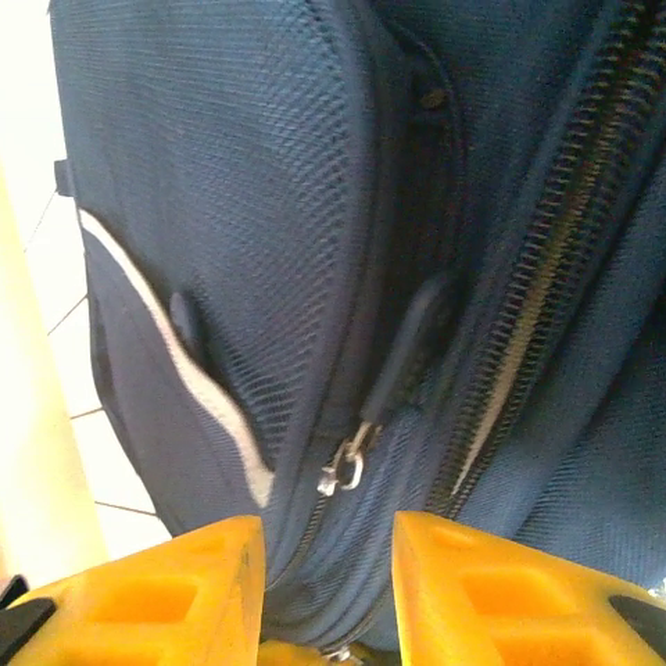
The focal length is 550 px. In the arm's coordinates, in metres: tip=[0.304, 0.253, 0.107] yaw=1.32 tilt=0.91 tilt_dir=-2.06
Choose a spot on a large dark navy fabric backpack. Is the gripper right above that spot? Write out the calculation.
Large dark navy fabric backpack: pixel (422, 253)
Going straight down, the gripper lands at: (492, 456)
Error right in the image ≈ -0.013 m
Error up in the image ≈ 0.045 m
Image right, in the arm's axes = (cos(yaw), sin(yaw)) = (cos(1.32), sin(1.32)) = (0.248, 0.969)
Image up, in the arm's axes = (-sin(yaw), cos(yaw)) = (-0.969, 0.248)
Move = error right × image right + error up × image up = -0.013 × (0.248, 0.969) + 0.045 × (-0.969, 0.248) = (-0.047, -0.001) m
New position = tip + move = (0.304, 0.253) + (-0.047, -0.001) = (0.257, 0.252) m
Length of the move = √((-0.047)² + (-0.001)²) = 0.047 m
Lined up (within 0.02 m)? 0.047 ≥ 0.02, so no
